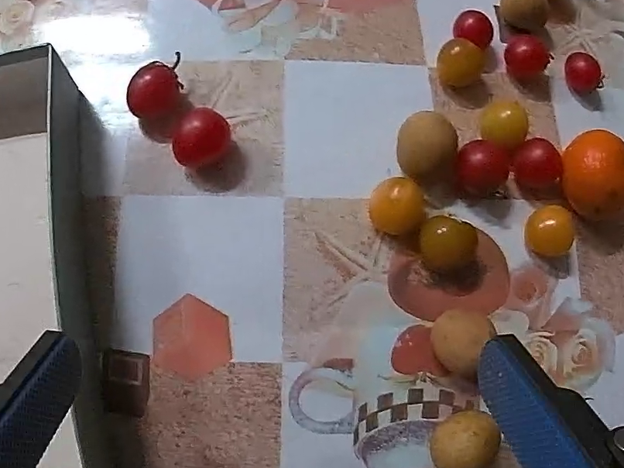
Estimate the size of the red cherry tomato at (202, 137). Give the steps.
True size ≈ 2.4 cm
Opposite edges: (178, 162), (223, 117)
Size in the image = √((223 - 178)² + (162 - 117)²) = 64 px
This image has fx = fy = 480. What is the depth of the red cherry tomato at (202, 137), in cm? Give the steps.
Depth = focal length × true size / size in the image = 480 × 2.4 / 64 = 18.0 cm
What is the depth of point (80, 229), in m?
0.181
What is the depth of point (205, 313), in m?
0.177
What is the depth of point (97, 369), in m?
0.168
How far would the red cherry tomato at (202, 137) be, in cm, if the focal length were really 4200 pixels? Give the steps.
Depth = focal length × true size / size in the image = 4200 × 2.4 / 64 = 157.5 cm
